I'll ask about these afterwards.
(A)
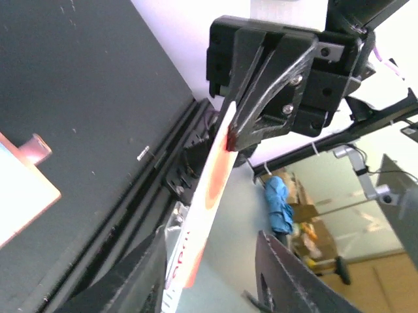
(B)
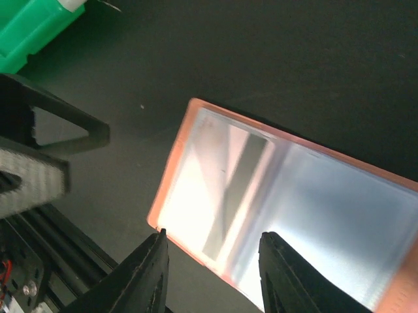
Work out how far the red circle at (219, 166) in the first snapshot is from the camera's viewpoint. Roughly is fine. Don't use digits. thirteen centimetres
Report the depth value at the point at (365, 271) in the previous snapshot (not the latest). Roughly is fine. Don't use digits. three hundred forty-one centimetres
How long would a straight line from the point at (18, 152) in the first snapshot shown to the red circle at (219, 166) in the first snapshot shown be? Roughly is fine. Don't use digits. twenty-three centimetres
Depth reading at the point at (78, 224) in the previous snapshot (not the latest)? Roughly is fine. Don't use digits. twenty-nine centimetres
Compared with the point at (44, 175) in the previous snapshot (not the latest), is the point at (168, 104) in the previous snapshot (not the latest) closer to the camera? no
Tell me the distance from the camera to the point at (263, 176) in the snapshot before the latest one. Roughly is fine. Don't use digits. ninety-one centimetres
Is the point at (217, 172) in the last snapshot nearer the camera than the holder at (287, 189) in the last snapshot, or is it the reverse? the holder at (287, 189) in the last snapshot
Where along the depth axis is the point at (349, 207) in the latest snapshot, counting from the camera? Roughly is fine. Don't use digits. thirteen centimetres
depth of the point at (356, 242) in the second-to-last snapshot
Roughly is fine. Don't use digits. three hundred fifty-nine centimetres
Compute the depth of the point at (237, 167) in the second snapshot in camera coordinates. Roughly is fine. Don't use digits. sixteen centimetres
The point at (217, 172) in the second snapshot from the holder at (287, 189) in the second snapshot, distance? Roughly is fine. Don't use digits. five centimetres
